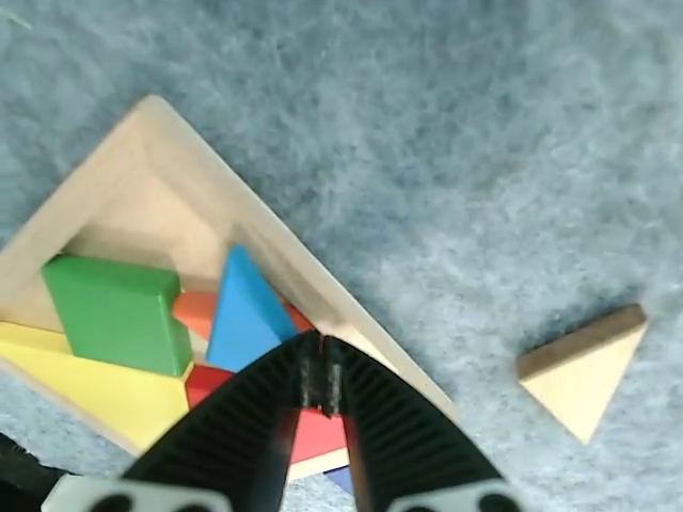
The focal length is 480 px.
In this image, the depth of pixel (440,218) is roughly 4.4 inches.
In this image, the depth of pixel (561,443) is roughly 6.1 inches.
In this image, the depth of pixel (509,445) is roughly 6.3 inches.
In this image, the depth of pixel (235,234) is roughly 4.5 inches.
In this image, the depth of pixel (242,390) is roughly 3.9 inches.
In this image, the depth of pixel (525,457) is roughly 6.4 inches.
